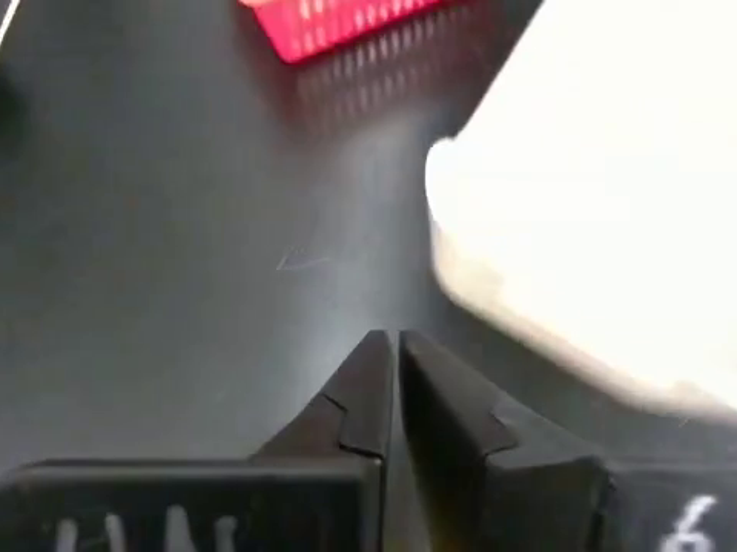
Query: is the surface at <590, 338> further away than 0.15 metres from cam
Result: yep
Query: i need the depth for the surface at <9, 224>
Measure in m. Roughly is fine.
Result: It's about 0.24 metres away.
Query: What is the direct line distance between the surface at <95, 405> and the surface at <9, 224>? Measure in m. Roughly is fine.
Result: It's about 0.10 metres.
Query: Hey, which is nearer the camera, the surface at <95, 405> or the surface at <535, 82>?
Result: I'd say the surface at <95, 405>.
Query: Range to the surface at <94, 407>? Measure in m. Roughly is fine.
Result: Around 0.21 metres.
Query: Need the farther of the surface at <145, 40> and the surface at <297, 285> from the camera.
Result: The surface at <145, 40> is the more distant one.
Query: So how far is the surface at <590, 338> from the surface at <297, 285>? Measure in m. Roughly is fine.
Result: About 0.13 metres apart.
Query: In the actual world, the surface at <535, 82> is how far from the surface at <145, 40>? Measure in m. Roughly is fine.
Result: approx 0.21 metres
